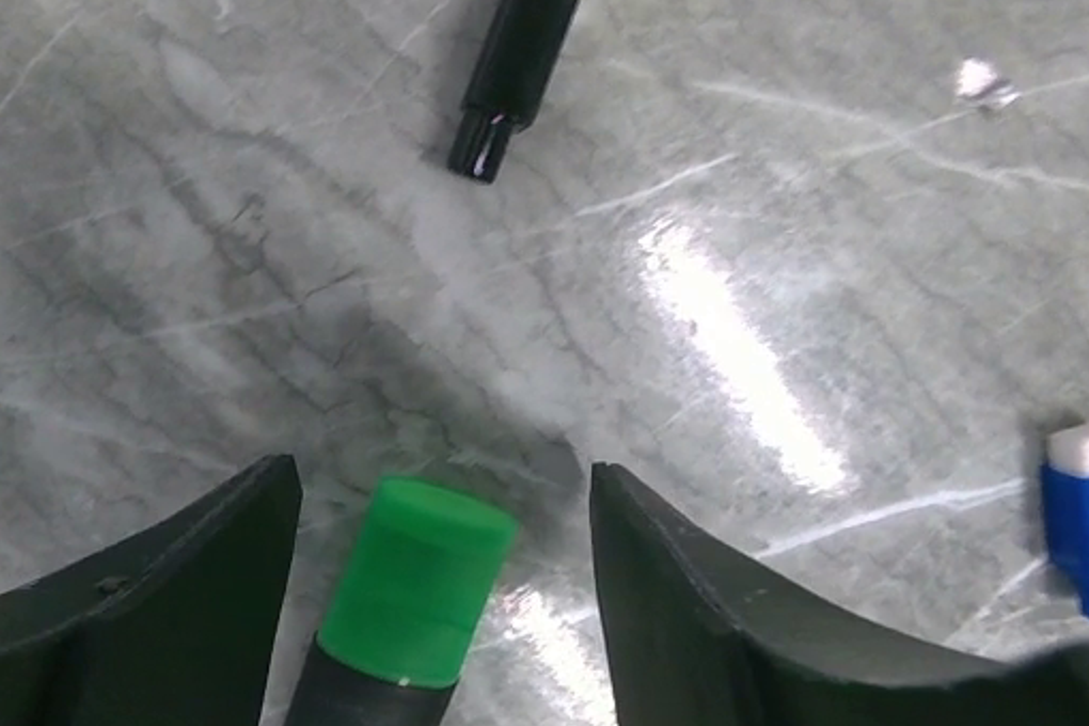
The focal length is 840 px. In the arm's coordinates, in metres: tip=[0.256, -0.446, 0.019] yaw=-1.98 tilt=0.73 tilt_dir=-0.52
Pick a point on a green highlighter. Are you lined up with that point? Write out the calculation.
Green highlighter: at (383, 663)
Going straight down, the gripper lands at: (440, 478)
Gap right in the picture ≈ -0.010 m
Gap up in the picture ≈ -0.026 m
Picture right, in the arm's axes = (cos(yaw), sin(yaw)) = (cos(-1.98), sin(-1.98)) = (-0.398, -0.917)
Picture up, in the arm's axes = (-sin(yaw), cos(yaw)) = (0.917, -0.398)
Move = gap right × picture right + gap up × picture up = -0.010 × (-0.398, -0.917) + (-0.026) × (0.917, -0.398) = (-0.020, 0.020) m
Target = tip + move = (0.256, -0.446) + (-0.020, 0.020) = (0.236, -0.426) m
Distance to move = √((-0.020)² + 0.020²) = 0.028 m
Lined up (within 0.02 m)? 0.028 ≥ 0.02, so no
